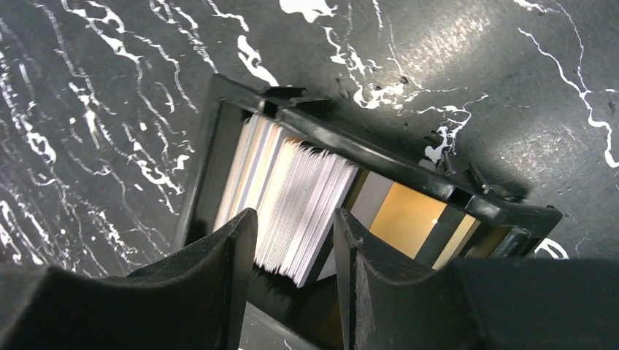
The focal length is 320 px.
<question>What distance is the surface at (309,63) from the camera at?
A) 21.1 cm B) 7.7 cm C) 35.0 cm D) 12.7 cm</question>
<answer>A</answer>
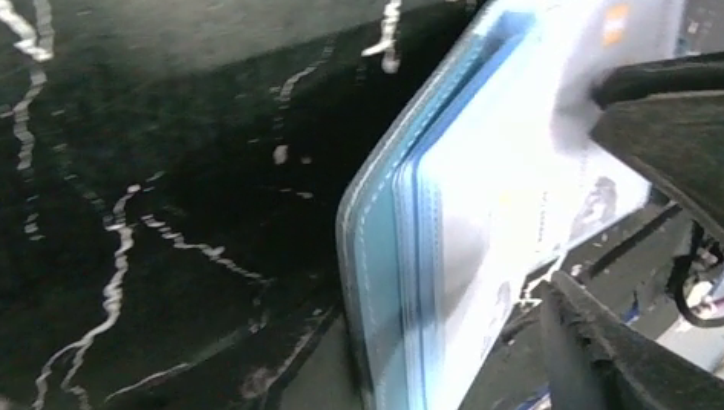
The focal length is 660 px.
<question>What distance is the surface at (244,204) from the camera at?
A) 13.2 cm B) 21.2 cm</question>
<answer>A</answer>
